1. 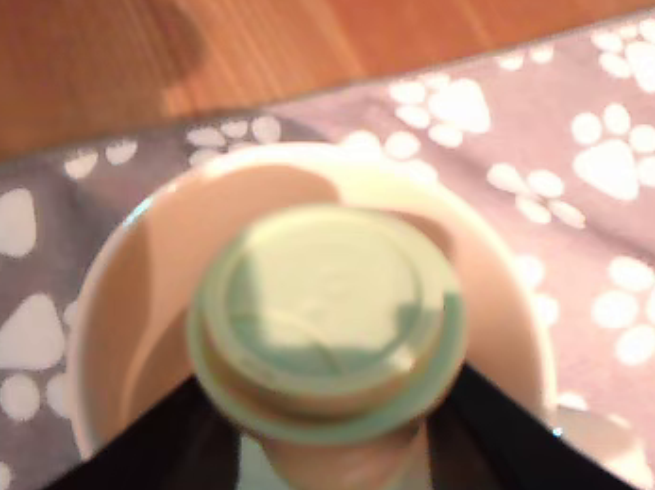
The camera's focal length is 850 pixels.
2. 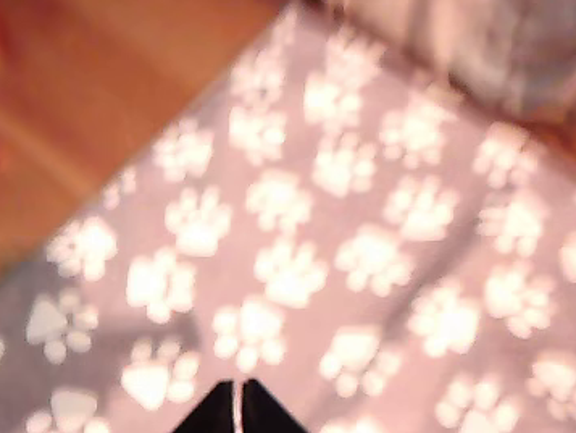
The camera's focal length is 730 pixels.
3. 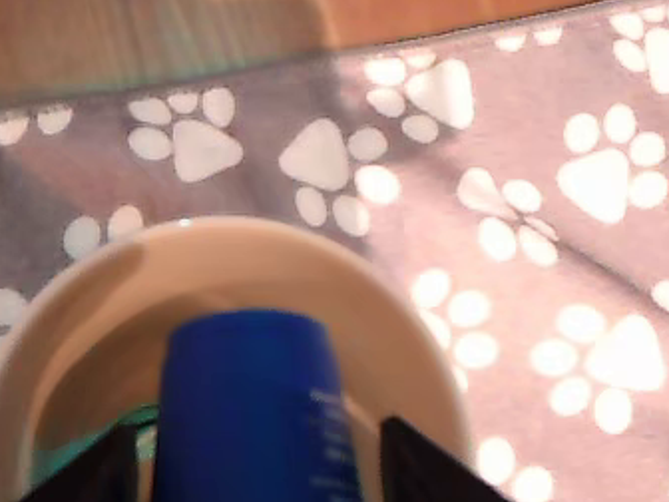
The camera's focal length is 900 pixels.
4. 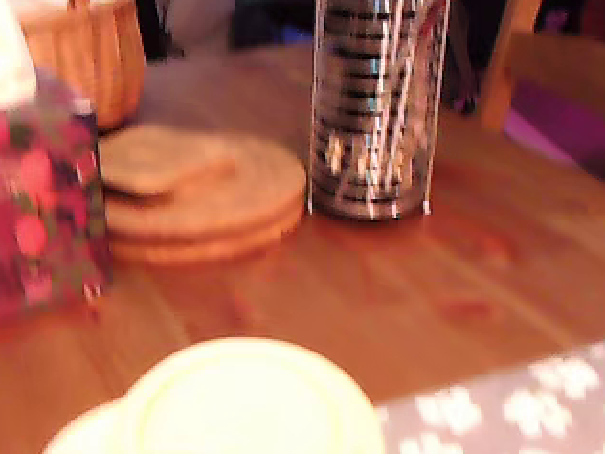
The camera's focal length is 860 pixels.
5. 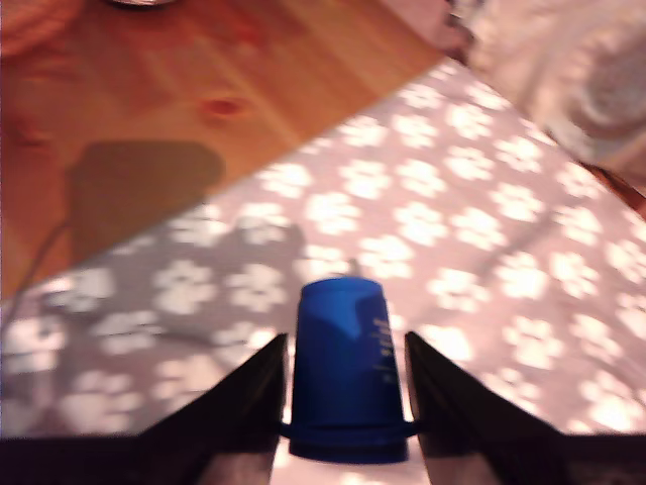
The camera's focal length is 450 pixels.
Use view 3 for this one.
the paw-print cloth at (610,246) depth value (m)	0.257
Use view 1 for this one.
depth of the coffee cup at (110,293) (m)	0.150
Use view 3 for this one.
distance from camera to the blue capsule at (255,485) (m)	0.107
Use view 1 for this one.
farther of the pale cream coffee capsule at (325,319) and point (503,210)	point (503,210)
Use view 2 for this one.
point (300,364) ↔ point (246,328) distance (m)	0.029
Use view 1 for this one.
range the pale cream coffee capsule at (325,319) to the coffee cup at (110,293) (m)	0.059
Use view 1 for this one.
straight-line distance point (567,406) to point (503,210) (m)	0.055
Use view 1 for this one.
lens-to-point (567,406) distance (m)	0.231
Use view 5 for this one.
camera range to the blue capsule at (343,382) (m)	0.104
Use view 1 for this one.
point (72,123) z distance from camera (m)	0.246
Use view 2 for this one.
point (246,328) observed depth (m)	0.325
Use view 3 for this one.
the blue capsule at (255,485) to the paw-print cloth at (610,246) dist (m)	0.174
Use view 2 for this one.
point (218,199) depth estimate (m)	0.361
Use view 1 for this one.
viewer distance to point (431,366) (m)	0.106
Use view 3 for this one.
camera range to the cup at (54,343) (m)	0.156
